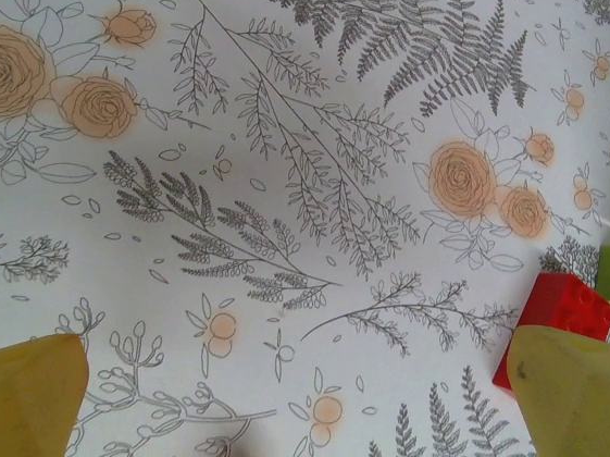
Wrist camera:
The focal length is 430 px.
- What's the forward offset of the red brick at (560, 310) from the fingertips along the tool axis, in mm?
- 86mm.
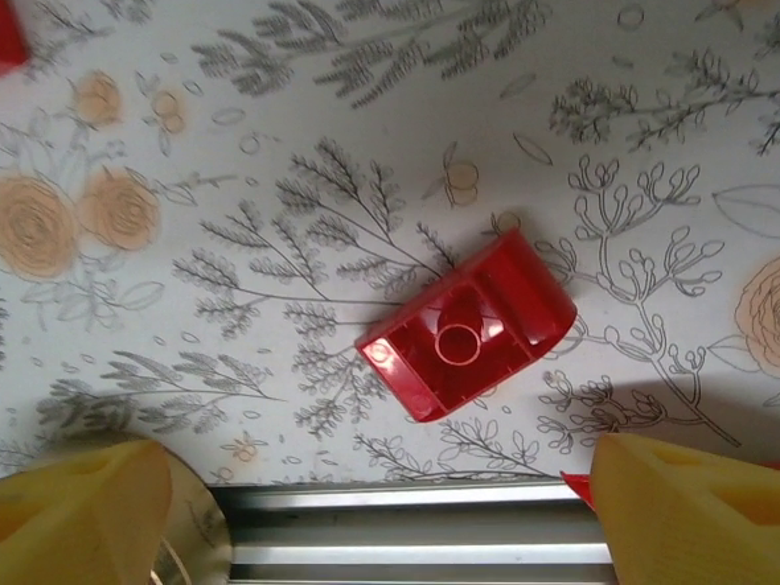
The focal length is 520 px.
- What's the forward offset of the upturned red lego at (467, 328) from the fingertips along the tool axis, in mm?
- 53mm.
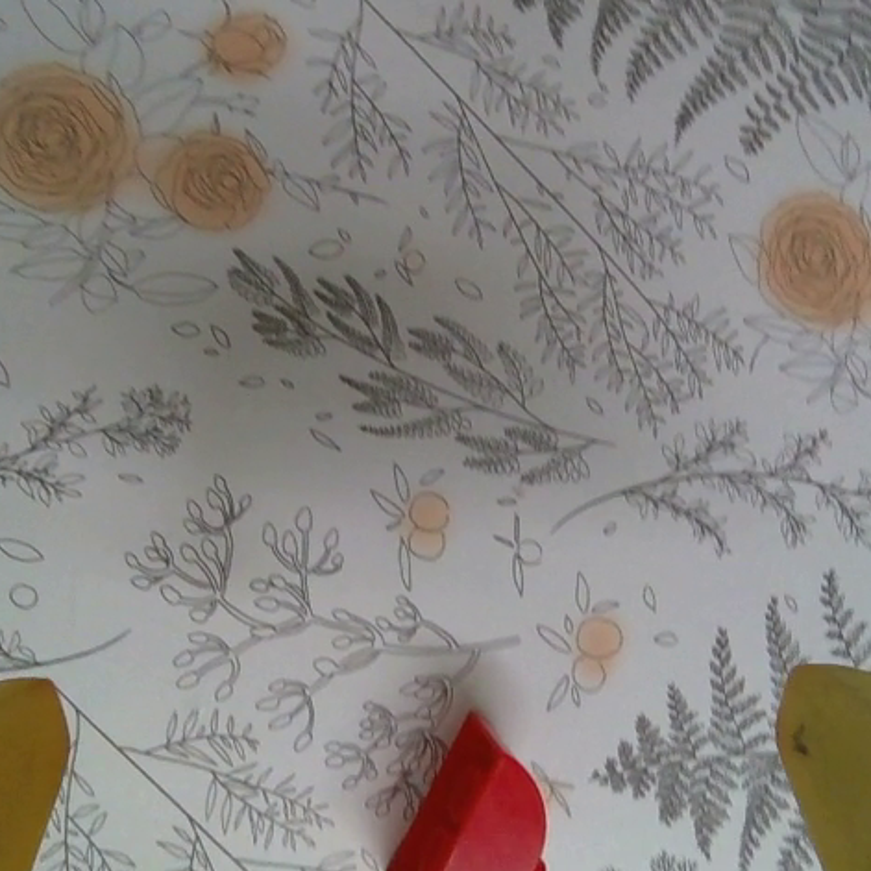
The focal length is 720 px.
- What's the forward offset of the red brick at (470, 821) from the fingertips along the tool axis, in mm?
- 36mm.
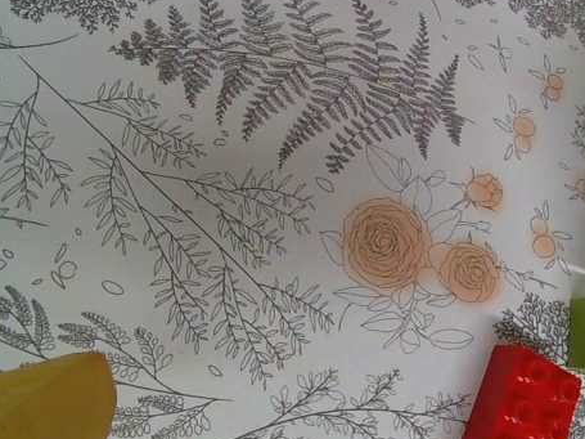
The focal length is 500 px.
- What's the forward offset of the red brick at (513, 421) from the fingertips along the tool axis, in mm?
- 62mm.
